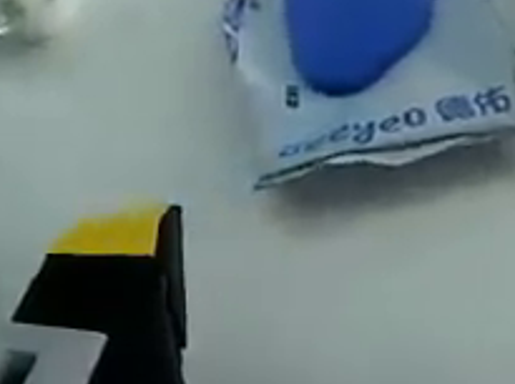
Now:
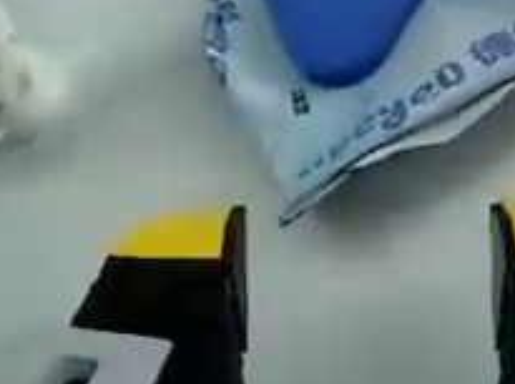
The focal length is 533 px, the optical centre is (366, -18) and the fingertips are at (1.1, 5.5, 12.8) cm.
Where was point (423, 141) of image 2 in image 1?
[379, 160]
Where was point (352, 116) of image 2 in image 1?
[331, 122]
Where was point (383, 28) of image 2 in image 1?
[373, 61]
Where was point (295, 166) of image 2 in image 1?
[276, 147]
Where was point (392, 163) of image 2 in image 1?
[352, 169]
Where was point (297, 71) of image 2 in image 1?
[296, 71]
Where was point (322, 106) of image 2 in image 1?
[309, 106]
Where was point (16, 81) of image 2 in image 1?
out of view
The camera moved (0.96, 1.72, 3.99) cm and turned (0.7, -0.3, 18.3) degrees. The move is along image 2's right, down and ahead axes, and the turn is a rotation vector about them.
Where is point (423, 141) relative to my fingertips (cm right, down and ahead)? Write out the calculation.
Match in image 1: (379, 160)
Lens distortion: too large to triangulate
Depth ≈ 13.4 cm
Right of the camera ≈ 1.5 cm
Down from the camera ≈ 4.2 cm
From the fingertips = (right, down, depth) - fingertips = (1.5, 4.2, 13.4) - (1.1, 5.5, 12.8) = (0.4, -1.3, 0.6) cm
Between the fingers? maybe
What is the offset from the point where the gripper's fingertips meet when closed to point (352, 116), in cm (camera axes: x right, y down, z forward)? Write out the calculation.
Match in image 1: (331, 122)
Lens distortion: small
Without the rotation = (331, 122) rotated by (-0.7, 0.3, -18.3) degrees = (381, 132)
Parallax in x = 381 - 352 = 29 px
Pixels from centre = 381 - 366 = 15 px
Depth = (focal length × move right - pixels from centre × move ahead) / parallax = (533 × 0.96 - 15 × 3.99) / 29 = (511.68 - 59.85) / 29 = 451.83 / 29 = 15.6 cm
Right of the camera = (x - centre x) × depth / focal length = (352 - 366) × 15.6 / 533 = -0.4 cm
Down from the camera = (y - centre y) × depth / focal length = (116 - (-18)) × 15.6 / 533 = 3.9 cm
From the fingertips = (right, down, depth) - fingertips = (-0.4, 3.9, 15.6) - (1.1, 5.5, 12.8) = (-1.5, -1.6, 2.8) cm
Between the fingers? no
